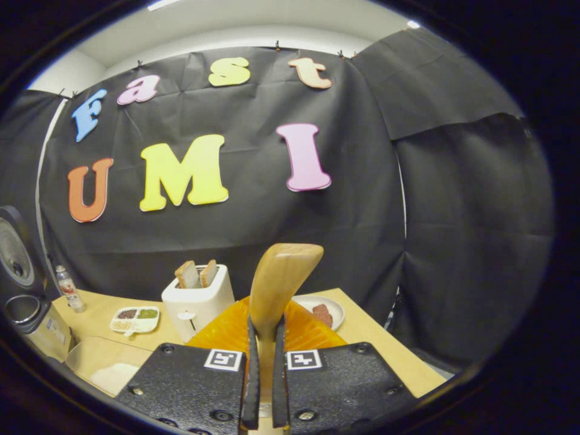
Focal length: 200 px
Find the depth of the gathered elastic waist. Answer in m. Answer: not visible
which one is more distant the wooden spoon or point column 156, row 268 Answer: point column 156, row 268
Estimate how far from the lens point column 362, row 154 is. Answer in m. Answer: 0.741
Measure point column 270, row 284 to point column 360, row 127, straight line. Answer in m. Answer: 0.887
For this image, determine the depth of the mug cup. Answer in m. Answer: not in the image
